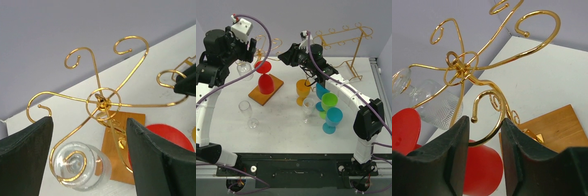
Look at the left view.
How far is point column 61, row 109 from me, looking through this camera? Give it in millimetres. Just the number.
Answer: 672
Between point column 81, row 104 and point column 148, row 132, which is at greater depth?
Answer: point column 81, row 104
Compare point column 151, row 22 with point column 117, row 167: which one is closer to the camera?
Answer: point column 117, row 167
